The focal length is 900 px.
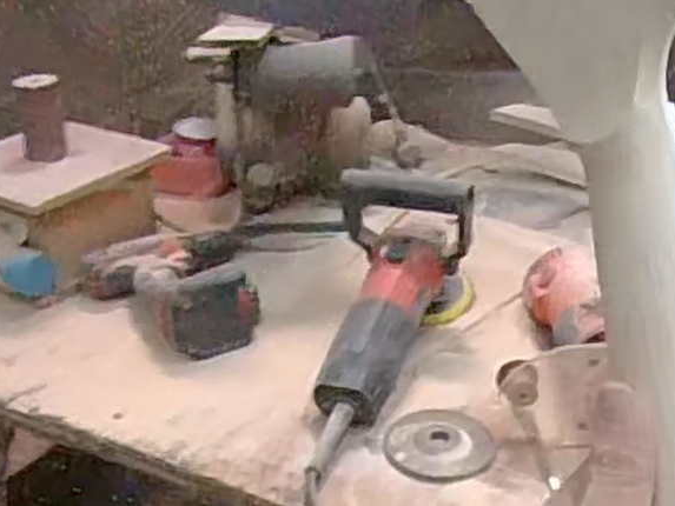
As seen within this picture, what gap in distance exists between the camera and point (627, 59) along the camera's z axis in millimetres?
356

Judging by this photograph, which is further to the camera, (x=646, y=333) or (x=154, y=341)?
(x=154, y=341)

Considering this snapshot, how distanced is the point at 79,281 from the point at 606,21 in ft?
2.362

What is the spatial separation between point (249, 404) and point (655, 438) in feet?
1.637

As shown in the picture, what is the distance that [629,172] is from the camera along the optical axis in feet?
1.162

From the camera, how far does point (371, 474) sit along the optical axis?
2.291 ft

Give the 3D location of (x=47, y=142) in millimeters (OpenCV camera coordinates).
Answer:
(-318, -121, 984)

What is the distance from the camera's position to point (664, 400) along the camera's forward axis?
331 mm

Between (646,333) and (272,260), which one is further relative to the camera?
(272,260)

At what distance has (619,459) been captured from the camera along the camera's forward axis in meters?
0.324

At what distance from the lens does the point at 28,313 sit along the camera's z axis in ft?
3.070

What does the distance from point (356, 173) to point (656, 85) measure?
0.509 m

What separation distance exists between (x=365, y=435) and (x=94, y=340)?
31.6 cm

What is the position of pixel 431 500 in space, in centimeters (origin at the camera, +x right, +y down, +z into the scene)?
(7.0, 18.5, 67.6)

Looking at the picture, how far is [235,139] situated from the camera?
3.508ft

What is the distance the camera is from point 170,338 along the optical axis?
846mm

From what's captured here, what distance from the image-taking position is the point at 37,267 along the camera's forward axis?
3.054 feet

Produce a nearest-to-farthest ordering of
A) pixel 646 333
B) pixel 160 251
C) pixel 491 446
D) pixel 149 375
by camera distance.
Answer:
pixel 646 333, pixel 491 446, pixel 149 375, pixel 160 251

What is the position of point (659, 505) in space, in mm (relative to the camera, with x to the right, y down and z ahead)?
(114, 89, 323)

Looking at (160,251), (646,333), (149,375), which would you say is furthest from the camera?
(160,251)

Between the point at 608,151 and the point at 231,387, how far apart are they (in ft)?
1.693

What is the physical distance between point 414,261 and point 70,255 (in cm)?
37.3

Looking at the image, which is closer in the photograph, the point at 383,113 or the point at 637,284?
the point at 637,284
